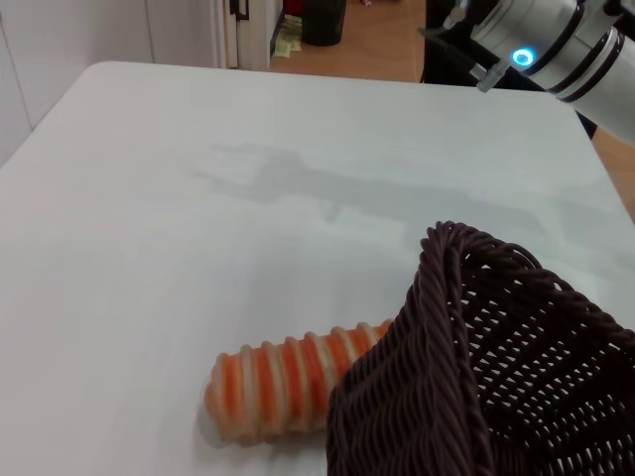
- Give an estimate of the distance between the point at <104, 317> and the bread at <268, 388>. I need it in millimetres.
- 171 mm
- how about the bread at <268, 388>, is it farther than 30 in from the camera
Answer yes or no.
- No
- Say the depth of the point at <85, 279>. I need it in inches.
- 20.9 in
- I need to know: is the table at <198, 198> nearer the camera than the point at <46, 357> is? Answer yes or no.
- No
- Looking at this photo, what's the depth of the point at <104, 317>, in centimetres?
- 49.6 cm
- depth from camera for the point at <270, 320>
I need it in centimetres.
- 50.2 cm
